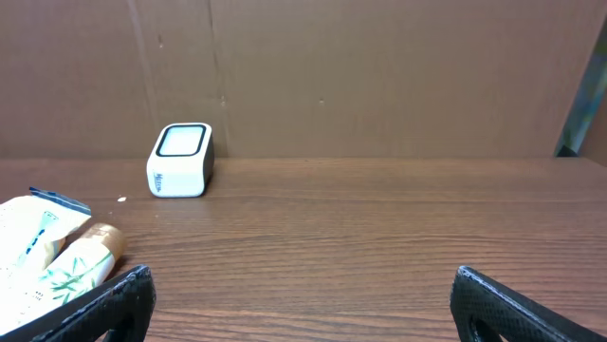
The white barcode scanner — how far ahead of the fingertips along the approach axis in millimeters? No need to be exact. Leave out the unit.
383
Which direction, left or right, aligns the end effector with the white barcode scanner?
left
